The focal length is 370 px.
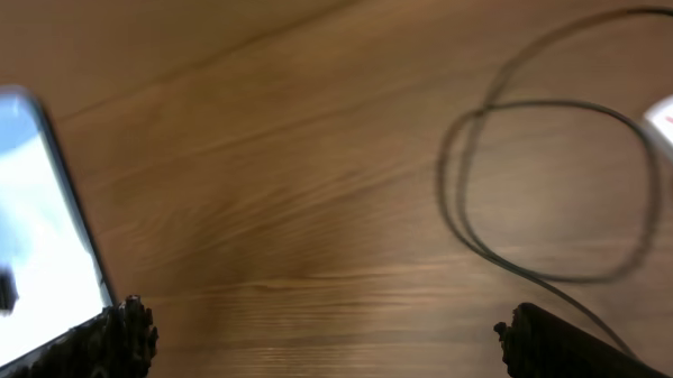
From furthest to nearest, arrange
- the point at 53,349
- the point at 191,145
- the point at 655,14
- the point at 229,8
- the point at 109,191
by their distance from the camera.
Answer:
the point at 109,191 > the point at 191,145 > the point at 229,8 > the point at 655,14 > the point at 53,349

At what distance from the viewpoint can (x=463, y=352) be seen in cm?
37.0

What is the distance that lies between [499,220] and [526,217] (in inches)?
1.03

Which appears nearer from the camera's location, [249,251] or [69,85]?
[249,251]

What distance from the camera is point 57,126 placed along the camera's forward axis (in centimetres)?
74.5

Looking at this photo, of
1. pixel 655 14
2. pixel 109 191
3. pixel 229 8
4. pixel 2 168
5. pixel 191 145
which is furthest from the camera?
pixel 109 191

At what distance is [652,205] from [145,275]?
63.9 centimetres

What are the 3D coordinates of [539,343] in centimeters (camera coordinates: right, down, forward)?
(4.6, 3.5, 8.3)

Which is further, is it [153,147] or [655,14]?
[153,147]

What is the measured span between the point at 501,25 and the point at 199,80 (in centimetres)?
46.5

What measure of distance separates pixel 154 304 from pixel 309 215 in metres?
0.279

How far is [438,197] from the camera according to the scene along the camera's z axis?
0.415 metres

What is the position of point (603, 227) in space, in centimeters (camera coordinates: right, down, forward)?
(25.8, 3.7, 34.8)

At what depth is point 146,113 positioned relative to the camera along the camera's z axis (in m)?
0.644

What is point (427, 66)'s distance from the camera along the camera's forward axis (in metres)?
0.457

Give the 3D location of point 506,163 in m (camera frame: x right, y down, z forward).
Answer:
(0.184, -0.028, 0.395)

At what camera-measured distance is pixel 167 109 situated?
626mm

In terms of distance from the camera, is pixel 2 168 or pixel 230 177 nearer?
pixel 2 168

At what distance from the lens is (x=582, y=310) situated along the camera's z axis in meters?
0.340

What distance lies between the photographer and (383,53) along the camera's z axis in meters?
0.486

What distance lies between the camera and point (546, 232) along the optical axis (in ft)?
1.200

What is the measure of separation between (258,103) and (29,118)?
17.08 inches

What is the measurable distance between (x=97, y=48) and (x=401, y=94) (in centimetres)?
48.8
